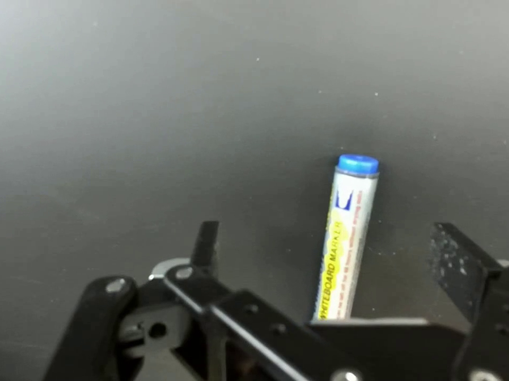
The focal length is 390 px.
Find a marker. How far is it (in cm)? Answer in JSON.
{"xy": [356, 171], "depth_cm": 16.8}
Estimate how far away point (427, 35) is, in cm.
16.5
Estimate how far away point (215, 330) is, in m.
0.093
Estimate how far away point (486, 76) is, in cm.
16.9
